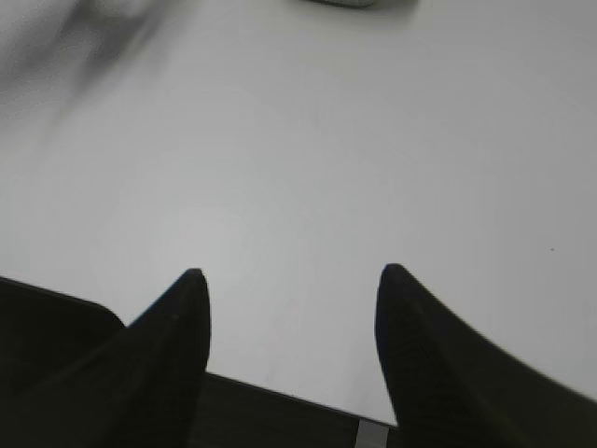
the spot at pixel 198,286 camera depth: 4.2 inches
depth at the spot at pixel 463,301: 13.5 inches
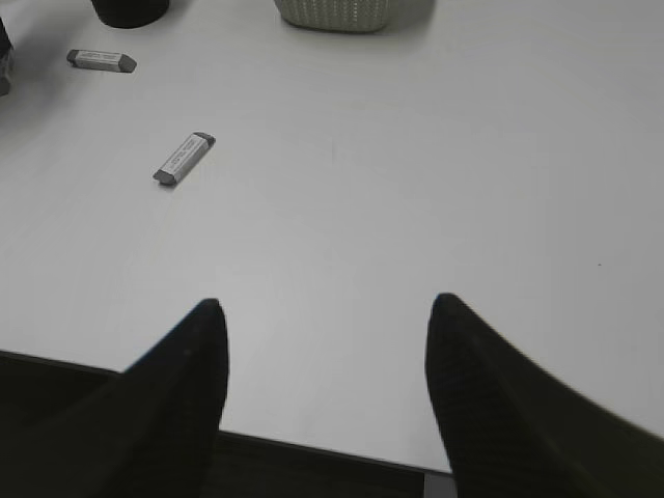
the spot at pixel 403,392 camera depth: 12.9 inches
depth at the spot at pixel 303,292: 14.5 inches
